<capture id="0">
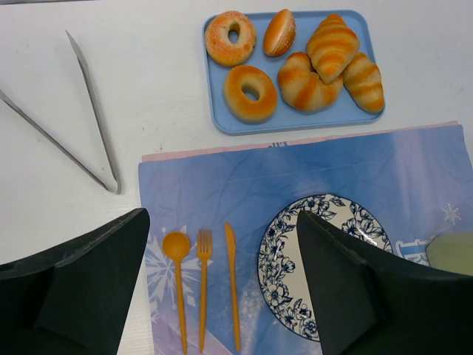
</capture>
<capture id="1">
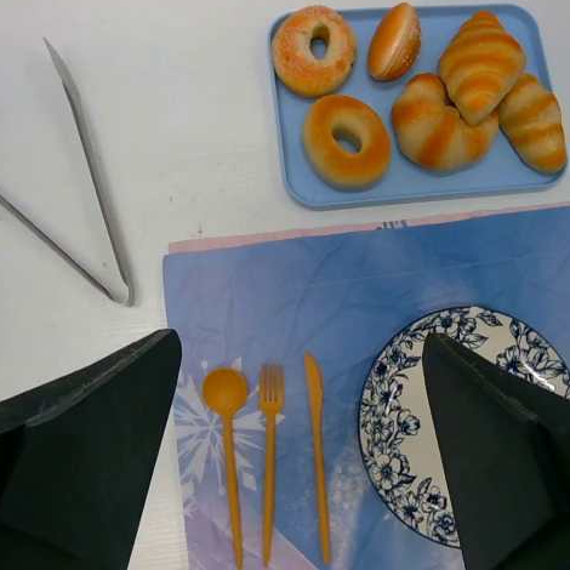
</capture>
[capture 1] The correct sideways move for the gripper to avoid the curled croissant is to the left.
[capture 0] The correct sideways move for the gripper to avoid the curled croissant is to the left.
